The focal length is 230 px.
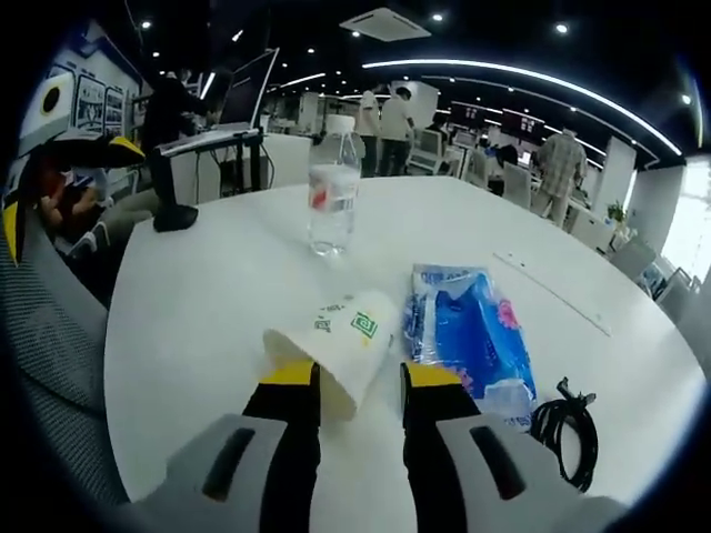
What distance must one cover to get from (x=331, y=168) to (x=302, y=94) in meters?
6.331

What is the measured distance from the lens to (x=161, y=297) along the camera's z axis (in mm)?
195

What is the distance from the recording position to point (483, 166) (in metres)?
2.102

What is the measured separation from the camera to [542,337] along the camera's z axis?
0.215 meters

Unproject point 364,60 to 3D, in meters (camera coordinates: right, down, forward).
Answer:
(0.107, -4.758, 4.023)

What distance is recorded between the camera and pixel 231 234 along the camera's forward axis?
0.325 meters

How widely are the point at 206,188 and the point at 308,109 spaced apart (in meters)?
5.030

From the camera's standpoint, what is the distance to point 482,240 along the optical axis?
421 mm

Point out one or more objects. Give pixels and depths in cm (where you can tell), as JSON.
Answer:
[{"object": "coiled black cable", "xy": [563, 428]}, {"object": "blue plastic packet", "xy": [467, 339], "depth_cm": 17.3}, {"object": "white worktop", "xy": [200, 289], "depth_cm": 22.1}, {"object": "water bottle", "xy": [332, 189]}, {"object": "paper cup", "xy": [330, 350], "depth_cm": 11.5}]

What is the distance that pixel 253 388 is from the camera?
14.6 cm

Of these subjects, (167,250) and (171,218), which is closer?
(167,250)

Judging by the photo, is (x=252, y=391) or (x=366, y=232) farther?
(x=366, y=232)

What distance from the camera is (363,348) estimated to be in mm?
126

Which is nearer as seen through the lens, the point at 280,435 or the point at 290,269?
the point at 280,435

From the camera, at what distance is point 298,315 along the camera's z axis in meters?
0.216

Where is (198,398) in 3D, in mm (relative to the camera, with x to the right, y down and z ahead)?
(-123, 103, 124)

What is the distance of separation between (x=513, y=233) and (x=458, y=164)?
278.5 centimetres

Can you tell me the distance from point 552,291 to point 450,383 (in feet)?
1.179
